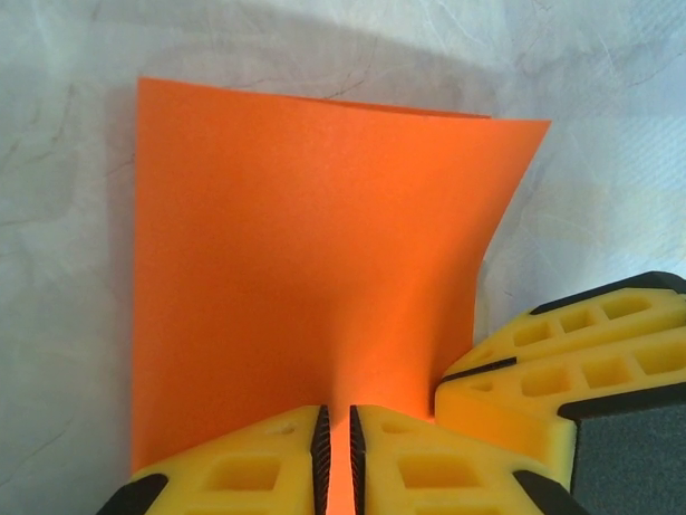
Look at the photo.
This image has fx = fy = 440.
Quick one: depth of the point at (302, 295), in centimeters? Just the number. 8.2
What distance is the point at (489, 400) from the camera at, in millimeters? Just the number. 100
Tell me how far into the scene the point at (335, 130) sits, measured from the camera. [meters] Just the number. 0.078
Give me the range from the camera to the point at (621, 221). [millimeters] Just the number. 190
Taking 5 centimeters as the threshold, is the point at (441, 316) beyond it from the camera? Yes.
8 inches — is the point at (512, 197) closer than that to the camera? Yes.
